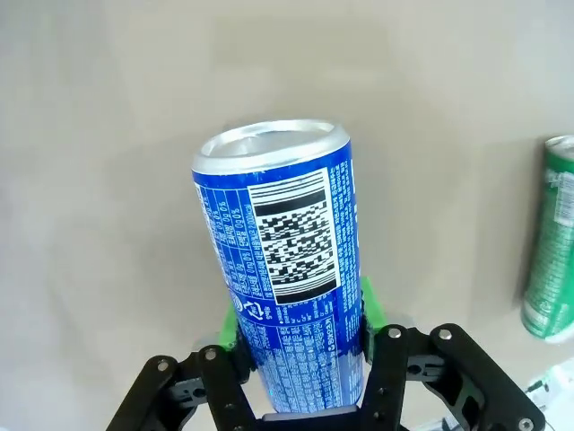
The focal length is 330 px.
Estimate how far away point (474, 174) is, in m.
0.163
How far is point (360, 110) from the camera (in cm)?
14.7
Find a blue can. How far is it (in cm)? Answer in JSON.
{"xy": [282, 269], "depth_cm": 10.3}
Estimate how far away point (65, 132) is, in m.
0.144
